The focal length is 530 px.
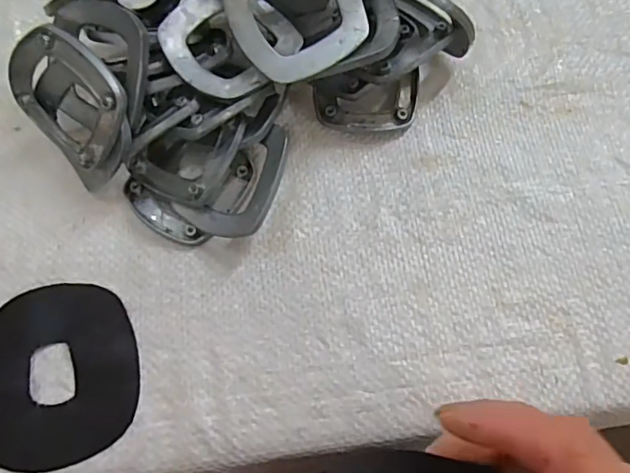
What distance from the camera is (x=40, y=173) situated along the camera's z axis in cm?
28.7

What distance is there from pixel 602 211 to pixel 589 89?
70 millimetres

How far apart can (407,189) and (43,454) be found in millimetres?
212

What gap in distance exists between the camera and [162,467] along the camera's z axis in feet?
0.818

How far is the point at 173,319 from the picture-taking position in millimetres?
263

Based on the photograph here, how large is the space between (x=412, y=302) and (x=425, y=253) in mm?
26

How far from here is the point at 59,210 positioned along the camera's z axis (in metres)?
0.280

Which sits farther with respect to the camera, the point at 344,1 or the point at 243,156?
the point at 243,156

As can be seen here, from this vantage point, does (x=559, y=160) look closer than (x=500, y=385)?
No

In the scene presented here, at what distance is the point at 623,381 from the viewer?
9.77 inches

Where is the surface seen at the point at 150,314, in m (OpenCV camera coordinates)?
(-0.080, 0.038, 0.264)

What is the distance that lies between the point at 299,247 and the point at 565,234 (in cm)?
13.6

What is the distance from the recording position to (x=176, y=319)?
0.863 feet

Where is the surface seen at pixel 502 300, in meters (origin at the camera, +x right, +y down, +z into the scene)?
(0.092, 0.031, 0.260)

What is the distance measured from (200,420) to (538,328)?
0.165 m

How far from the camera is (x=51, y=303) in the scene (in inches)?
10.42

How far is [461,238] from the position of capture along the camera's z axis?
0.268m

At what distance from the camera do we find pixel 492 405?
0.553ft

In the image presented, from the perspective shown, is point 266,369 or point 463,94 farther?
point 463,94

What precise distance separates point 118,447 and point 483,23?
0.954 ft

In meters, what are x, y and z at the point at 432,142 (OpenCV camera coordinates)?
(0.063, -0.051, 0.281)
